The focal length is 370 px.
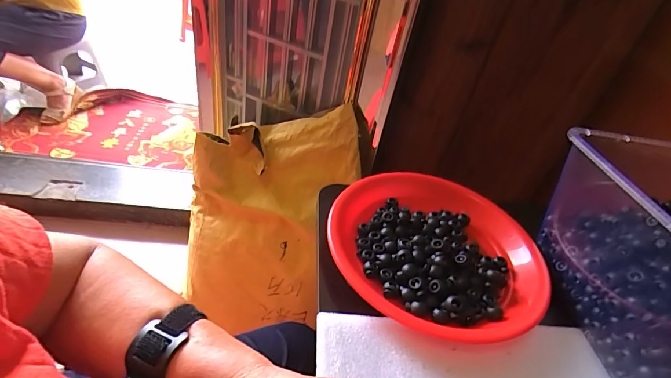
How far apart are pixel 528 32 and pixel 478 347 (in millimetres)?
677

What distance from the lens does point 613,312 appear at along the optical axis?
12.87 inches

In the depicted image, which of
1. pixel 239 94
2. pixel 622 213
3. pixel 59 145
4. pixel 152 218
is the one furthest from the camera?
pixel 59 145

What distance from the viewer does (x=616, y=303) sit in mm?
324

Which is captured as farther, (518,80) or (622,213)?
(518,80)

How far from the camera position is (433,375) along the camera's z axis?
0.999 ft

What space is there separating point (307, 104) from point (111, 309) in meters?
0.843

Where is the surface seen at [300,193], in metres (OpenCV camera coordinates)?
(-0.083, 0.010, 0.890)

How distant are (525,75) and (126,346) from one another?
85.0 centimetres

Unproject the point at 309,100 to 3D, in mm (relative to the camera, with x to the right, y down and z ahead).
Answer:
(-73, -249, 1056)

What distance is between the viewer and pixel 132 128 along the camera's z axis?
5.468ft

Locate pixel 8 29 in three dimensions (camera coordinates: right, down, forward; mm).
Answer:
(-1183, -577, 1355)

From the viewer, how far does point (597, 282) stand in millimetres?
347

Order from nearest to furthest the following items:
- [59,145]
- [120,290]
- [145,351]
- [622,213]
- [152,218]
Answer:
[145,351] < [120,290] < [622,213] < [152,218] < [59,145]

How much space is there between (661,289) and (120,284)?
45.5cm

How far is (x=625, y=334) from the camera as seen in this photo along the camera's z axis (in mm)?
313

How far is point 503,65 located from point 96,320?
33.06 inches

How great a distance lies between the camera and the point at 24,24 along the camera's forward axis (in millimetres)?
1356

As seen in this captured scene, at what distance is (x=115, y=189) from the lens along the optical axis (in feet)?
4.224

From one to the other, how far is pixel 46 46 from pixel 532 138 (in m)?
1.721

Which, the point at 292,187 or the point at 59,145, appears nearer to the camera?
the point at 292,187

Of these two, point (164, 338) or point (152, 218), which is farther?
point (152, 218)

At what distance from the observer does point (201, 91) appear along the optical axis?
99.2 cm
